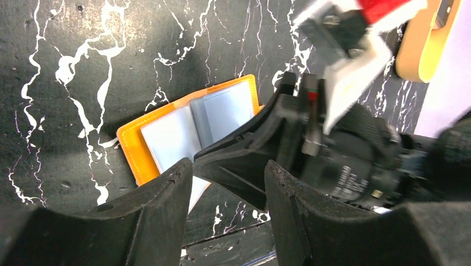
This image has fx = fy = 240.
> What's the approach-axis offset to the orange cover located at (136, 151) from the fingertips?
It's 4 centimeters.
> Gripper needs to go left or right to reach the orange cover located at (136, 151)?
Left!
